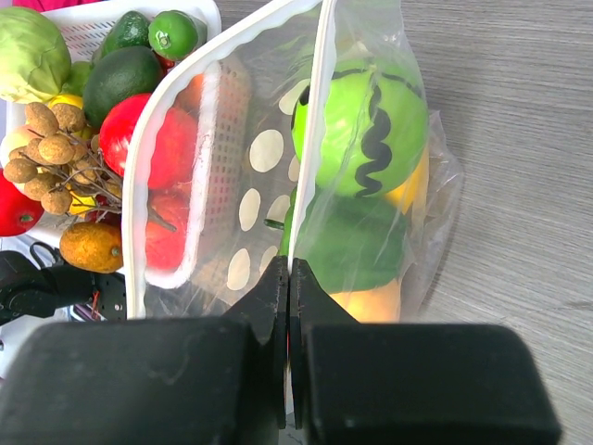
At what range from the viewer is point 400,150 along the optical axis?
215 millimetres

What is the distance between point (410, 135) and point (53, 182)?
12.19 inches

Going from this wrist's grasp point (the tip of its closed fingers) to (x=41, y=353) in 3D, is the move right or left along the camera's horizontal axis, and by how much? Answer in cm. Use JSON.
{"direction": "left", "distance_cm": 2.1}

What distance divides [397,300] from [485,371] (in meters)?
0.291

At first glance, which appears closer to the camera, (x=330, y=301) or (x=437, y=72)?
(x=330, y=301)

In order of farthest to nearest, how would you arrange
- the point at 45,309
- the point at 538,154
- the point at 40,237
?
the point at 45,309 → the point at 40,237 → the point at 538,154

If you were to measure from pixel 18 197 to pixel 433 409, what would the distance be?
0.501 meters

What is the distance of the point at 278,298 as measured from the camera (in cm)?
9.6

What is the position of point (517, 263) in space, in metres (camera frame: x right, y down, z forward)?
(0.178, 0.034, 0.291)

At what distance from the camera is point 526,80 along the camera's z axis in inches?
11.12

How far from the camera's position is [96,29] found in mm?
393

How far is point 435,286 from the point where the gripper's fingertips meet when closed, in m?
0.217

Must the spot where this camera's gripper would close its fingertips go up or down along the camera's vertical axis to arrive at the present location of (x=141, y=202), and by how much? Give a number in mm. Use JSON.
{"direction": "up", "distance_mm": 27}

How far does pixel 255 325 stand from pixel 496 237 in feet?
0.917

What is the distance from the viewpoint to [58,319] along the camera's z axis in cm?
61.1

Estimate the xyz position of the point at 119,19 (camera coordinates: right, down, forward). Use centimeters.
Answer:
(-16.5, -18.9, 33.3)

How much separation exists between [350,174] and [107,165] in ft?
0.711

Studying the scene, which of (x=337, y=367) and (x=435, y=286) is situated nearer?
(x=337, y=367)

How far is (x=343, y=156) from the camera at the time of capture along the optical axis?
198 millimetres

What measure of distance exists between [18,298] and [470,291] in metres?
0.509

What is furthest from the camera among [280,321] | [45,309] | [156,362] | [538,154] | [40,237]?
[45,309]

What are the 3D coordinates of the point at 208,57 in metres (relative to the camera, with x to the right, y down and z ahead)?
(-0.038, -0.070, 0.152)

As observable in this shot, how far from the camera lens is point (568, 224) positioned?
10.78 inches

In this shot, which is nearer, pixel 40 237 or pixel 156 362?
pixel 156 362

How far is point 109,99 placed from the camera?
31.5cm

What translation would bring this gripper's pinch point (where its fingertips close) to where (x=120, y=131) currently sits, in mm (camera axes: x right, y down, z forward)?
(-137, -90, 135)

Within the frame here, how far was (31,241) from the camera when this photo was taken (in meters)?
0.644
